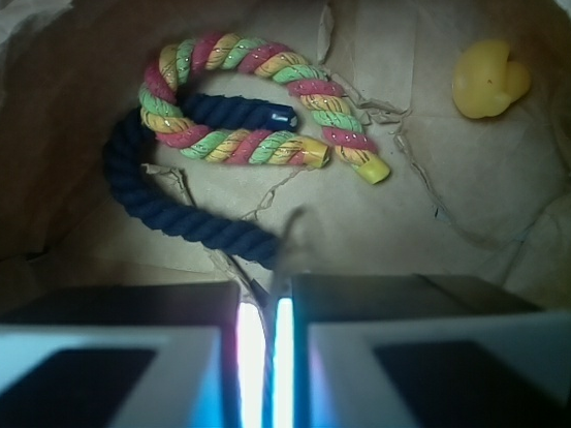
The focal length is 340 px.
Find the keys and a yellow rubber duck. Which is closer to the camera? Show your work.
Keys: at (293, 234), depth ~ 18.2 cm
Yellow rubber duck: at (490, 79), depth ~ 14.0 cm
Compare the depths: 14.0 < 18.2
Answer: yellow rubber duck
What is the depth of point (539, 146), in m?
0.15
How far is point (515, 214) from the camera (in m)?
0.16
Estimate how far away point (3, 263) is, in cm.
16.6
